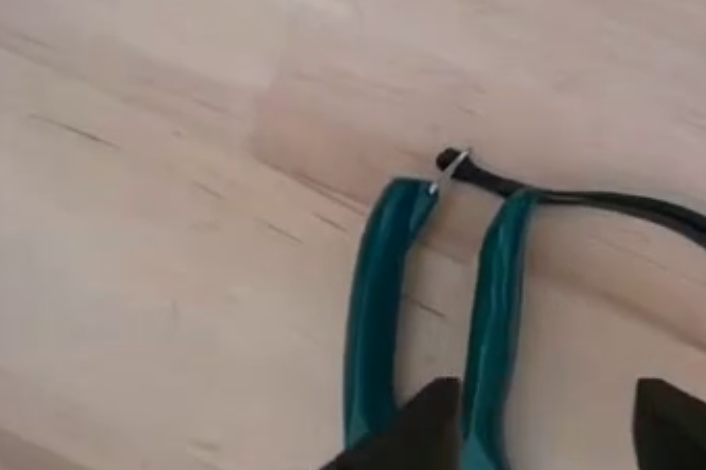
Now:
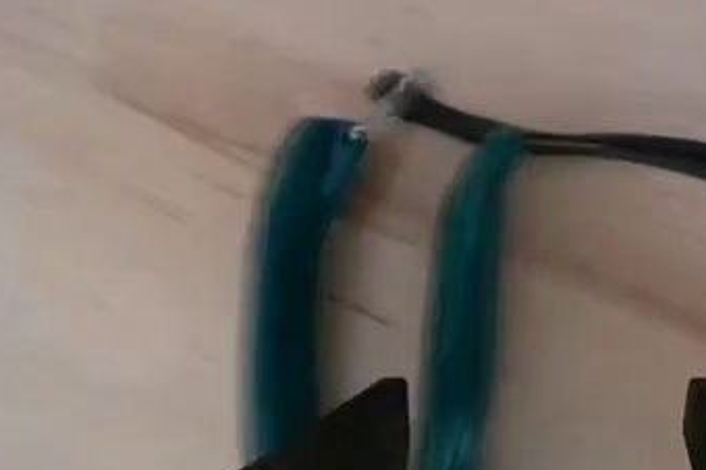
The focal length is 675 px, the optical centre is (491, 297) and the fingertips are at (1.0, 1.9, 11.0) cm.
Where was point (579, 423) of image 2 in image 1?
[571, 385]
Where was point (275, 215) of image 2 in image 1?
[371, 240]
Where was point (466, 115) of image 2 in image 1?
[498, 177]
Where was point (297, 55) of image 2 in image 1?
[385, 135]
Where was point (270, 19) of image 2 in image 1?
[368, 112]
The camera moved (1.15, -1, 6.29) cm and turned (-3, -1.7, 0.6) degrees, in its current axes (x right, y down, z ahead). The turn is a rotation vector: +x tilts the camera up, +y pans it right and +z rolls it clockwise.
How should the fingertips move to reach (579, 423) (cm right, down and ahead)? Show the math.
Same point in image 1: (571, 385)
Lens distortion: small
Corrected for the turn = (571, 385) rotated by (3, 1.7, -0.6) degrees = (592, 349)
Parallax in y = 349 − 423 = -74 px
Pixels from centre = 349 − 297 = 52 px
Depth = (focal length × move down − pixels from centre × move ahead) / parallax = (675 × (-1) − 52 × 6.29) / (-74) = (-675 − 327.08) / (-74) = -1002.08 / (-74) = 13.5 cm
Right of the camera = (x − centre x) × depth / focal length = (579 − 491) × 13.5 / 675 = 1.8 cm
Down from the camera = (y − centre y) × depth / focal length = (423 − 297) × 13.5 / 675 = 2.5 cm
Offset = (right, down, depth) − fingertips = (1.8, 2.5, 13.5) − (1.0, 1.9, 11.0) = (0.8, 0.6, 2.5) cm
Is that point where the fingertips would close? no
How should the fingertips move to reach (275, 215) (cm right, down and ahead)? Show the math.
Same point in image 1: (371, 240)
Lens distortion: small
Corrected for the turn = (371, 240) rotated by (3, 1.7, -0.6) degrees = (390, 206)
Parallax in x = 390 − 275 = 115 px
Pixels from centre = 390 − 491 = -101 px
Depth = (focal length × move right − pixels from centre × move ahead) / parallax = (675 × 1.15 − (-101) × 6.29) / 115 = (776.25 − (-635.29)) / 115 = 1411.54 / 115 = 12.3 cm
Right of the camera = (x − centre x) × depth / focal length = (275 − 491) × 12.3 / 675 = -3.9 cm
Down from the camera = (y − centre y) × depth / focal length = (215 − 297) × 12.3 / 675 = -1.5 cm
Offset = (right, down, depth) − fingertips = (-3.9, -1.5, 12.3) − (1.0, 1.9, 11.0) = (-4.9, -3.4, 1.3) cm
Is that point where the fingertips would close? no
